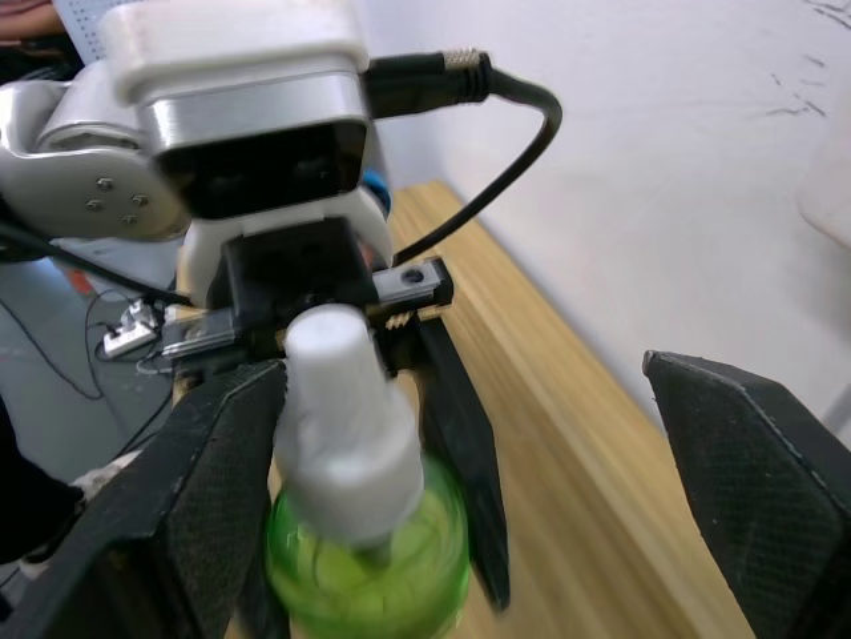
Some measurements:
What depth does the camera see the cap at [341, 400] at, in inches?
About 3.5in.

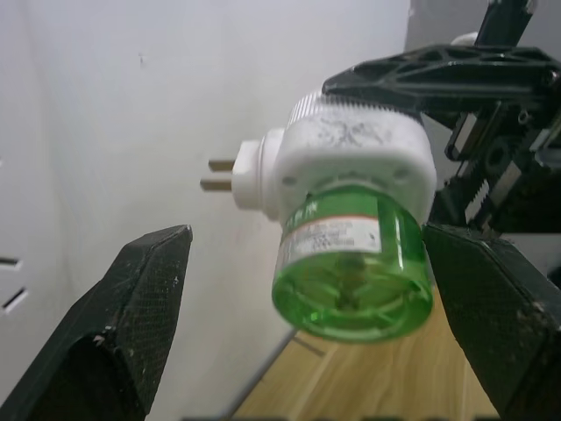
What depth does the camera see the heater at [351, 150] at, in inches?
About 3.5in.

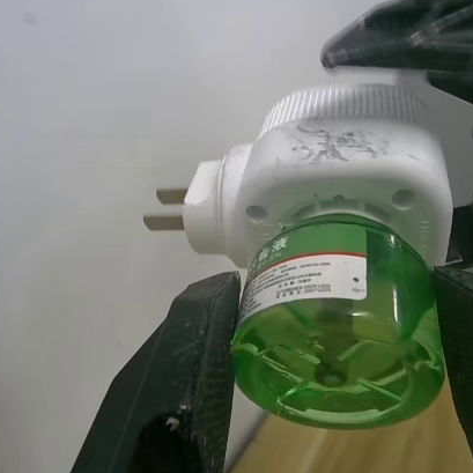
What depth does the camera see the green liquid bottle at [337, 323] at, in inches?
About 3.1in.

